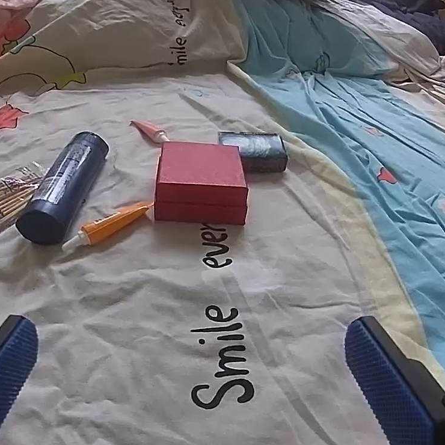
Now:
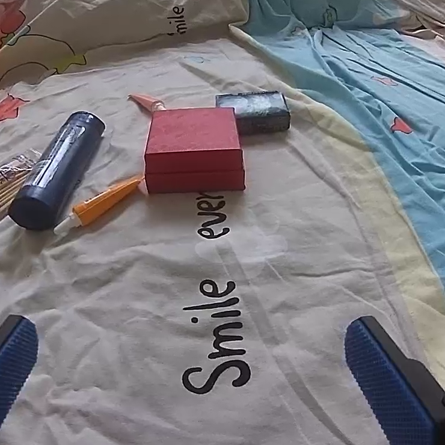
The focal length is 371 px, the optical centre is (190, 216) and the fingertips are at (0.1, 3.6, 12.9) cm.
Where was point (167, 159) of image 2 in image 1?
[178, 189]
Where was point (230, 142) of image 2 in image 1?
[237, 179]
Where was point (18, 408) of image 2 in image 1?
[27, 416]
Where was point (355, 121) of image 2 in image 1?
[346, 168]
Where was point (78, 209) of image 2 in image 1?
[88, 228]
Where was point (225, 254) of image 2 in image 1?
[229, 283]
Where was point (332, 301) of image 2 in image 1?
[324, 330]
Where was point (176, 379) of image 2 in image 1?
[185, 395]
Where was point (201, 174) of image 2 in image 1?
[207, 207]
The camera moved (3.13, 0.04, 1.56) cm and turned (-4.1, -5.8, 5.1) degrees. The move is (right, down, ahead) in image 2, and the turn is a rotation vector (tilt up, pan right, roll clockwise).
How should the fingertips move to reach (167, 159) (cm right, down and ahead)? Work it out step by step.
In image 1: (178, 189)
Lens distortion: small
Corrected for the turn = (178, 189) rotated by (4.1, 5.8, -5.1) degrees = (212, 162)
Parallax in x = 212 - 167 = 45 px
Pixels from centre = 212 - 190 = 22 px
Depth = (focal length × move right - pixels from centre × move ahead) / parallax = (371 × 3.13 - 22 × 1.56) / 45 = (1161.23 - 34.32) / 45 = 1126.91 / 45 = 25.0 cm
Right of the camera = (x - centre x) × depth / focal length = (167 - 190) × 25.0 / 371 = -1.5 cm
Down from the camera = (y - centre y) × depth / focal length = (159 - 216) × 25.0 / 371 = -3.8 cm
Offset = (right, down, depth) - fingertips = (-1.5, -3.8, 25.0) - (0.1, 3.6, 12.9) = (-1.6, -7.4, 12.1) cm
If I closed now, would that point be between the fingertips? no
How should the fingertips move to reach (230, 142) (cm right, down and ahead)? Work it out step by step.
In image 1: (237, 179)
Lens distortion: small
Corrected for the turn = (237, 179) rotated by (4.1, 5.8, -5.1) degrees = (272, 145)
Parallax in x = 272 - 230 = 42 px
Pixels from centre = 272 - 190 = 82 px
Depth = (focal length × move right - pixels from centre × move ahead) / parallax = (371 × 3.13 - 82 × 1.56) / 42 = (1161.23 - 127.92) / 42 = 1033.31 / 42 = 24.6 cm
Right of the camera = (x - centre x) × depth / focal length = (230 - 190) × 24.6 / 371 = 2.7 cm
Down from the camera = (y - centre y) × depth / focal length = (142 - 216) × 24.6 / 371 = -4.9 cm
Offset = (right, down, depth) - fingertips = (2.7, -4.9, 24.6) - (0.1, 3.6, 12.9) = (2.6, -8.5, 11.7) cm
If I closed now, would that point be between the fingertips? no
